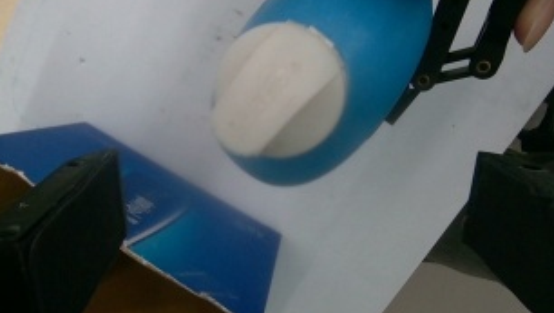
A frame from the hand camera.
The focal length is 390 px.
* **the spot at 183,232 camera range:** 12.4 in.
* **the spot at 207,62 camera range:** 15.4 in.
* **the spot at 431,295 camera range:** 44.9 in.
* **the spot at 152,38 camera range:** 15.4 in.
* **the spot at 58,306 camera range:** 2.7 in.
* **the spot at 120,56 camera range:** 15.6 in.
